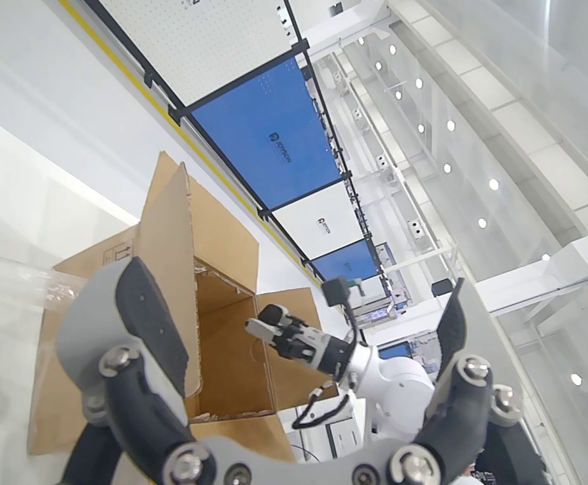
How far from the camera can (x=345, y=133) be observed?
23.831 ft

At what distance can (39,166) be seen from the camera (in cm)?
46.5

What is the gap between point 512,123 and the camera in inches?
209.57

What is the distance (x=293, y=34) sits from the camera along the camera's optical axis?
2.183 meters

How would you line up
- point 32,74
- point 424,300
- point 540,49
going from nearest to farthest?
point 32,74
point 540,49
point 424,300

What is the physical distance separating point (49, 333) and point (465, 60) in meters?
7.510

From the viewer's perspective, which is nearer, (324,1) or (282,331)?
(282,331)

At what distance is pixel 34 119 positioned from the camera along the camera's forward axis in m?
1.283

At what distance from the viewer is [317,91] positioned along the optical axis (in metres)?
2.571

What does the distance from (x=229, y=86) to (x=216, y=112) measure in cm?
24.9

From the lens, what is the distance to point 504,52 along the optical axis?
211.20 inches

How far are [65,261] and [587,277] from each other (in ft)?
20.745

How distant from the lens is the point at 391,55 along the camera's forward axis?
290.04 inches

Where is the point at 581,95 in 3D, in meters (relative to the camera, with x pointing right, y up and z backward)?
(4.454, 2.309, -4.424)

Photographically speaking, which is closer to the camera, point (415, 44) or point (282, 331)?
point (282, 331)

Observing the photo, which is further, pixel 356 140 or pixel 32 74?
pixel 356 140

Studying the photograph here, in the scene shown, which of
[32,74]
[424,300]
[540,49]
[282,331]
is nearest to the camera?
[282,331]

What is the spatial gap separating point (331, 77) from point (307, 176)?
5.391m

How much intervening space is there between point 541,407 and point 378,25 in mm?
8781

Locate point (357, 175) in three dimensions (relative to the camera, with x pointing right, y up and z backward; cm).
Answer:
(148.8, 154.8, -711.6)

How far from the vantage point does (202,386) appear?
513 mm

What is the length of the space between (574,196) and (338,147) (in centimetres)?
443.0

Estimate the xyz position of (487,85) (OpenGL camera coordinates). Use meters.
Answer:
(3.611, 2.954, -5.635)
